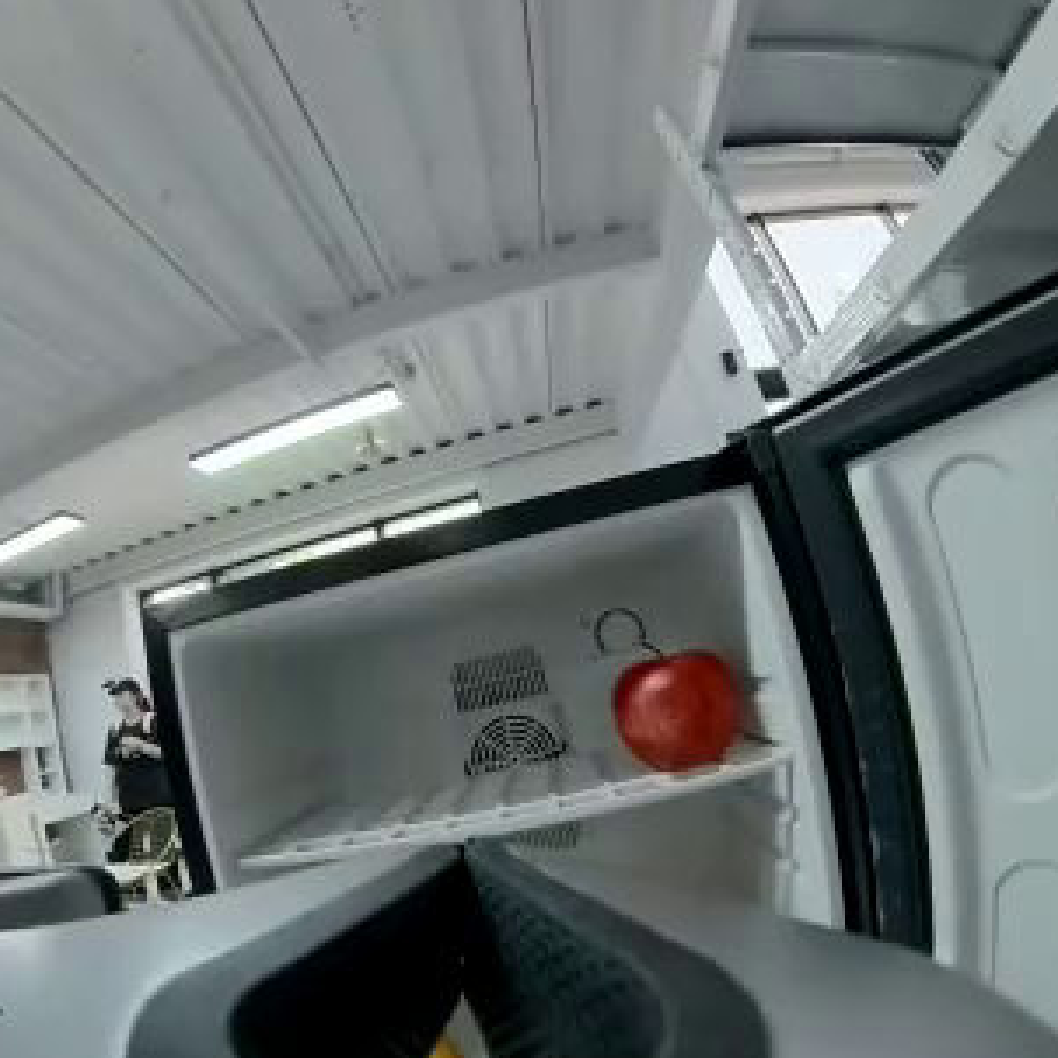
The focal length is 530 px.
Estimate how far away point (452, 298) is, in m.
2.179
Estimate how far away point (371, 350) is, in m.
2.355
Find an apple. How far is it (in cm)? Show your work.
Pixel: (682, 714)
Endpoints: (616, 729), (738, 698)
Size in the image = sqrt((738 - 616)^2 + (729 - 698)^2) = 126 px
Real size: about 7.5 cm
Distance from the camera = focal length * real size / size in the image = 530 * 7.5 / 126 = 31.5 cm
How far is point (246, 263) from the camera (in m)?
1.821
